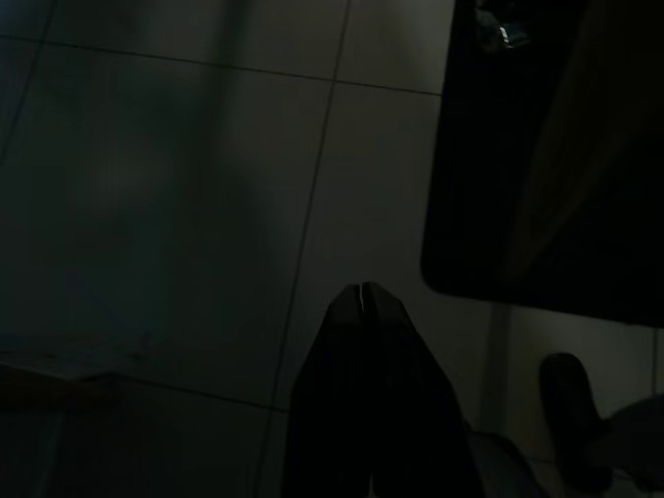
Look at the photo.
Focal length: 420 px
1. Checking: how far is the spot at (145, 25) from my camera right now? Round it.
85 cm.
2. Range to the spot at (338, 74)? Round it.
80 cm.
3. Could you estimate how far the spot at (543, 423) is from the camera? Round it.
66 cm.
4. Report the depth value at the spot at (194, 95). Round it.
82 cm.
